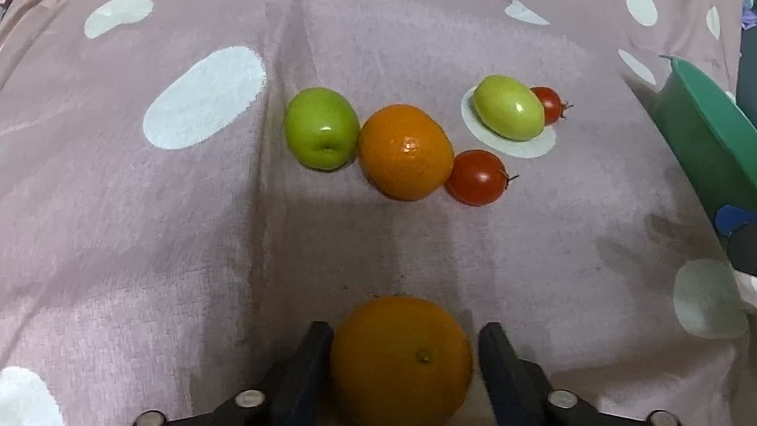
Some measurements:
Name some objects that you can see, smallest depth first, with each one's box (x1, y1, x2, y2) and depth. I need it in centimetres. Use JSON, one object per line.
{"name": "green apple", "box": [284, 87, 360, 171], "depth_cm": 14.8}
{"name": "red cherry tomato", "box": [445, 150, 516, 206], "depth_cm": 16.3}
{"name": "green apple", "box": [471, 75, 545, 141], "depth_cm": 19.0}
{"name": "red cherry tomato", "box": [531, 86, 571, 125], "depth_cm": 21.6}

